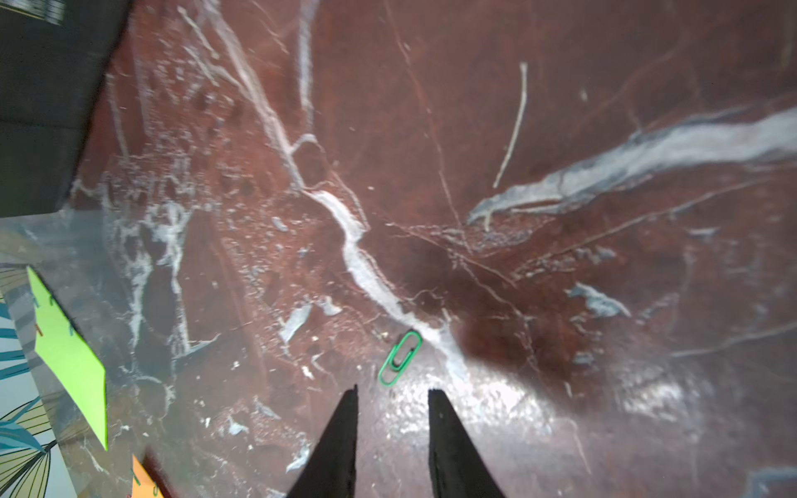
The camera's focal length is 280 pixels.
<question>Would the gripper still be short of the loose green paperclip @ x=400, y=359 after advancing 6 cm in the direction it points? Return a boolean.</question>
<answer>false</answer>
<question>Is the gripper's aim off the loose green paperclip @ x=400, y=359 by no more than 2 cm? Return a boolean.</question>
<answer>true</answer>
